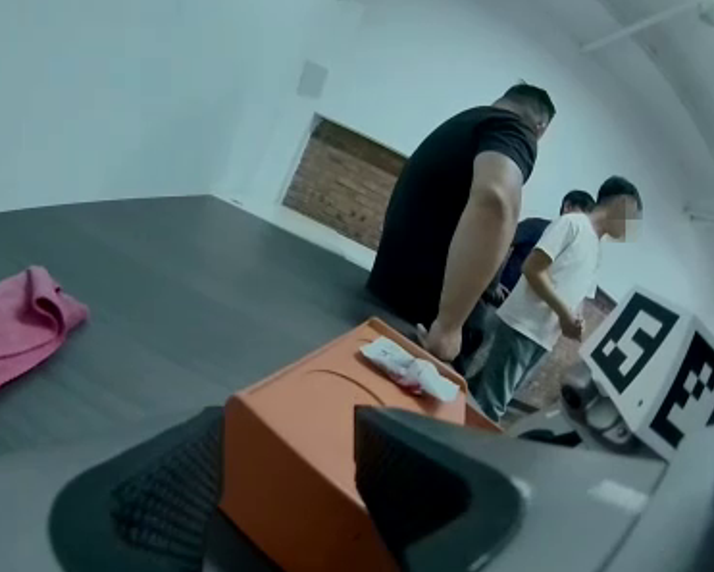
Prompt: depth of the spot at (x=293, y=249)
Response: about 32.3 inches

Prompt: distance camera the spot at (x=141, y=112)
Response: about 16.1 inches

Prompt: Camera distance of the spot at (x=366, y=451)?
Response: about 3.6 inches

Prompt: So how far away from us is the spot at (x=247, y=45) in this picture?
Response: about 26.6 inches

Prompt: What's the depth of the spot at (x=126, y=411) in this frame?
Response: about 5.9 inches

